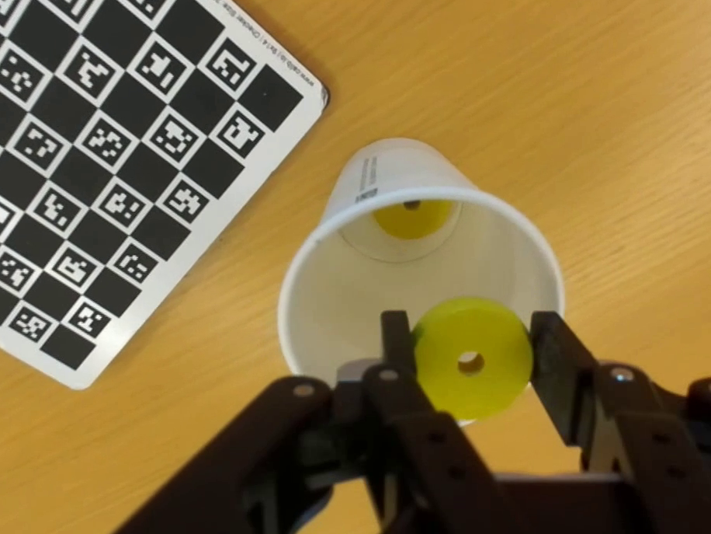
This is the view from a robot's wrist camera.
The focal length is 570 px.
What distance is the spot at pixel (653, 172) from the camera at? No need to be exact.
=> 26 cm.
Quick one: depth of the spot at pixel (292, 157)? No need to be exact.
=> 26 cm.
Judging from the image, how far is the spot at pixel (679, 224) from the spot at pixel (227, 448)? No need to be exact.
=> 26 cm.
Depth estimate for the spot at pixel (254, 176), please. No need to be exact.
=> 25 cm.
